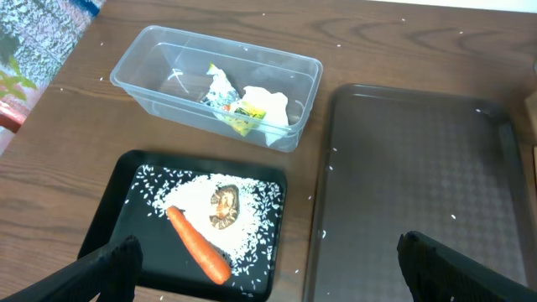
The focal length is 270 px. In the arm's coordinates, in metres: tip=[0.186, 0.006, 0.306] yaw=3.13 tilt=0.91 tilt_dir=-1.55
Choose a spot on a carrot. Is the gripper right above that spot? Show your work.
Carrot: at (210, 259)
Going straight down, the gripper lands at: (277, 273)
Offset right in the picture ≈ -0.090 m
Offset up in the picture ≈ 0.016 m
Picture right, in the arm's axes = (cos(yaw), sin(yaw)) = (cos(3.13), sin(3.13)) = (-1.000, 0.012)
Picture up, in the arm's axes = (-sin(yaw), cos(yaw)) = (-0.012, -1.000)
Move = offset right · picture right + offset up · picture up = -0.090 · (-1.000, 0.012) + 0.016 · (-0.012, -1.000) = (0.090, -0.017) m
New position = tip + move = (0.186, 0.006) + (0.090, -0.017) = (0.276, -0.011) m
Distance to move = √(0.090² + (-0.017)²) = 0.092 m
Lined up (within 0.02 m)? 0.092 ≥ 0.02, so no
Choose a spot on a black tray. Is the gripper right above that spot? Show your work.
Black tray: at (172, 273)
Going straight down, the gripper lands at: (277, 273)
Offset right in the picture ≈ -0.149 m
Offset up in the picture ≈ -0.001 m
Picture right, in the arm's axes = (cos(yaw), sin(yaw)) = (cos(3.13), sin(3.13)) = (-1.000, 0.012)
Picture up, in the arm's axes = (-sin(yaw), cos(yaw)) = (-0.012, -1.000)
Move = offset right · picture right + offset up · picture up = -0.149 · (-1.000, 0.012) + (-0.001) · (-0.012, -1.000) = (0.149, -0.001) m
New position = tip + move = (0.186, 0.006) + (0.149, -0.001) = (0.335, 0.005) m
Distance to move = √(0.149² + (-0.001)²) = 0.149 m
Lined up (within 0.02 m)? 0.149 ≥ 0.02, so no
